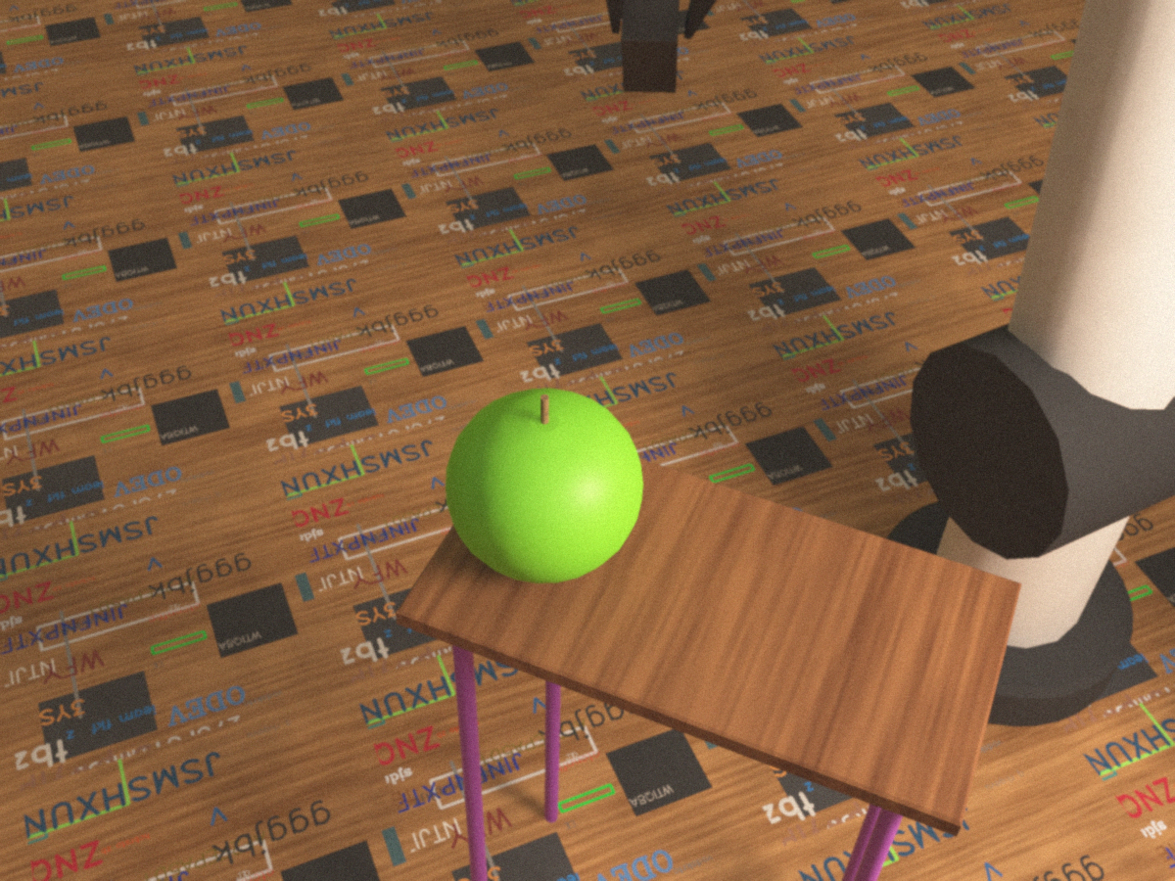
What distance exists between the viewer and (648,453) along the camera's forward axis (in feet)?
2.73

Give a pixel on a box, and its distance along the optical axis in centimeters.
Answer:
[649,45], 84.8 centimeters

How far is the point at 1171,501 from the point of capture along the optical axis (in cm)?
81.6

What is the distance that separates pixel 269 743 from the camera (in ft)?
2.24

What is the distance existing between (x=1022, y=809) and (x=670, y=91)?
0.51 metres

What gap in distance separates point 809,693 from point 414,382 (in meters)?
0.52

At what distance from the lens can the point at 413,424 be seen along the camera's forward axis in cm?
84.4

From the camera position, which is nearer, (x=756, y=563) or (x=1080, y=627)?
(x=756, y=563)

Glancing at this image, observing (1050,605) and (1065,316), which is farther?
(1050,605)

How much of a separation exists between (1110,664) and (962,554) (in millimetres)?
100

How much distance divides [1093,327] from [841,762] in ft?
0.84

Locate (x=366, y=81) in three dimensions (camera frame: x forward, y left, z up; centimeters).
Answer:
(112.1, 18.7, 30.3)

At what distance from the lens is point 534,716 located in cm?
69.9

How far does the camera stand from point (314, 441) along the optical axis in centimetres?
83.1

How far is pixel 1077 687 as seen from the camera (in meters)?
0.68

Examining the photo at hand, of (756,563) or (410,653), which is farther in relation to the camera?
(410,653)

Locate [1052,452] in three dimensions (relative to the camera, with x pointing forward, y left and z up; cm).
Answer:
(56.4, -19.8, -0.5)

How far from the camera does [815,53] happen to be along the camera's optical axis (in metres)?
1.17
